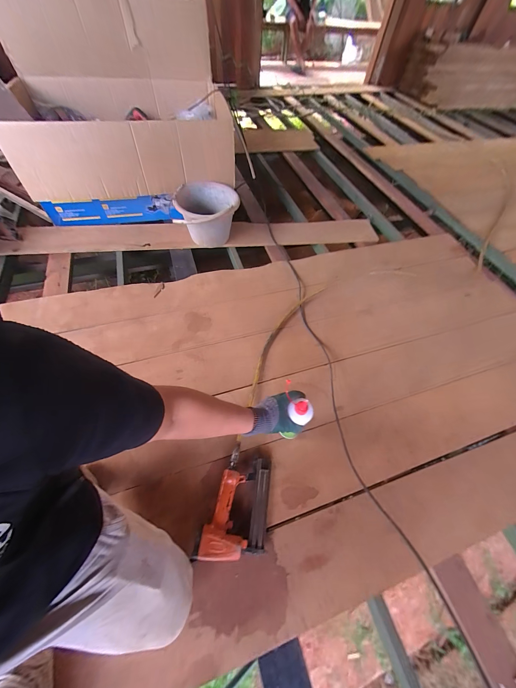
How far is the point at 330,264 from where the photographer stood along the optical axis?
110.9 cm

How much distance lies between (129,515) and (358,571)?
1.762 ft

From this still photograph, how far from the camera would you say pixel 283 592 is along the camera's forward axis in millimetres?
558

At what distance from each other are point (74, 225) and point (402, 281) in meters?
1.489

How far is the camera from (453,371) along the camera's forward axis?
88.1 cm

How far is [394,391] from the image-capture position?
83.6 cm

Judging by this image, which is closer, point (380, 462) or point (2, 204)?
point (380, 462)

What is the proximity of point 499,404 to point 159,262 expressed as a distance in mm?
1517

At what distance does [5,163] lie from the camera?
1236 millimetres

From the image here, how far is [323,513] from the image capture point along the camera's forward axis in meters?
0.649

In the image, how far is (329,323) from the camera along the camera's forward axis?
3.211 feet

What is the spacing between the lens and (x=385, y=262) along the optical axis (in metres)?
1.108

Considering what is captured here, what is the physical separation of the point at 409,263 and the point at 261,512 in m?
1.196

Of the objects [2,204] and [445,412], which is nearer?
[445,412]

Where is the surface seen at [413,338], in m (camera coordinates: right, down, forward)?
(0.597, -0.020, 0.942)

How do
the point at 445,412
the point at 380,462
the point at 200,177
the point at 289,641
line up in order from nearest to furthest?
the point at 289,641 → the point at 380,462 → the point at 445,412 → the point at 200,177

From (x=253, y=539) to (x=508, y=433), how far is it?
858mm

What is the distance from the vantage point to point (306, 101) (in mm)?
2045

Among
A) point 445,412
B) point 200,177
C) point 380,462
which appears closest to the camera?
point 380,462

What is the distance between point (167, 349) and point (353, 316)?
2.399 feet

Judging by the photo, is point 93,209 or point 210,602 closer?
point 210,602

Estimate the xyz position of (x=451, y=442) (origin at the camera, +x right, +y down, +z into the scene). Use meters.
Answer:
(0.604, 0.307, 0.764)

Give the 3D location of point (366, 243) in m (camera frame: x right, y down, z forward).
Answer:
(0.563, -0.520, 1.269)
